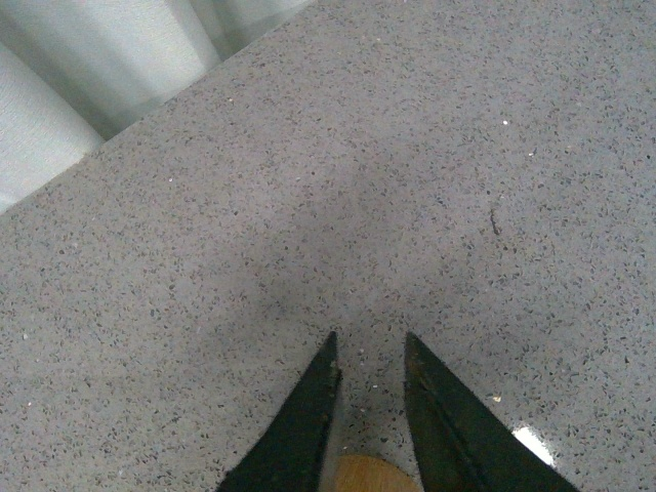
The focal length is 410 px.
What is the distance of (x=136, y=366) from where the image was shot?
9.65 inches

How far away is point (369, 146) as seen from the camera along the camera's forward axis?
27.1 centimetres

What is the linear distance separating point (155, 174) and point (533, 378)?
270 mm

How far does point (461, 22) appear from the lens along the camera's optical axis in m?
0.292

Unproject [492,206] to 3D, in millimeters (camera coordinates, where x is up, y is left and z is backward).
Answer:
(27, -99, -247)

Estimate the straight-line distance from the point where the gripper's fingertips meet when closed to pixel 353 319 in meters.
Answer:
0.139

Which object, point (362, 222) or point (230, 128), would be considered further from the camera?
point (230, 128)

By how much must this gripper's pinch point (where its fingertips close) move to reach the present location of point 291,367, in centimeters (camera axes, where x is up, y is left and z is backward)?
(-4.4, 2.9, -13.3)

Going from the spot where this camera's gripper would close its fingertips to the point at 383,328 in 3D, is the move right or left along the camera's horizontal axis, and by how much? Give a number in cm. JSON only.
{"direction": "right", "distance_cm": 2.4}

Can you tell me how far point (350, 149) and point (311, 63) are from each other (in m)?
0.080

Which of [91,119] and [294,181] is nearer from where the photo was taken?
[294,181]

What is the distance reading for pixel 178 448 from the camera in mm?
228

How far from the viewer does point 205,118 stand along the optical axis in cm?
29.6

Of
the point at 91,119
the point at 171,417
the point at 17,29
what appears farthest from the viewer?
the point at 91,119

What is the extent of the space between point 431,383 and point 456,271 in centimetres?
16.9

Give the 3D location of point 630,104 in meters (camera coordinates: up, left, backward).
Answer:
(0.093, -0.191, -0.255)

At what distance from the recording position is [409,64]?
28.7 cm

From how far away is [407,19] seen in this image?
11.77 inches

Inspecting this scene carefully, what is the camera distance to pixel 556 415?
8.24 inches

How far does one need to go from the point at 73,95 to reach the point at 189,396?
23.9cm

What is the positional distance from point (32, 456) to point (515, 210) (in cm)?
32.0

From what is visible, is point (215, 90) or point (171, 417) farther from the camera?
point (215, 90)

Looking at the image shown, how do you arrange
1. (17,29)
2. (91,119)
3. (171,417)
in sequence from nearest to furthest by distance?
(171,417) < (17,29) < (91,119)

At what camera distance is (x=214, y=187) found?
0.909ft

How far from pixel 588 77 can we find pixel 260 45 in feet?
0.758

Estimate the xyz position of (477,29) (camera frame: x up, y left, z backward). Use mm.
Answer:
(158, -106, -288)

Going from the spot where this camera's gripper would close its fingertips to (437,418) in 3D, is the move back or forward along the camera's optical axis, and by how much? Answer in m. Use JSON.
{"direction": "back", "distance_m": 0.026}
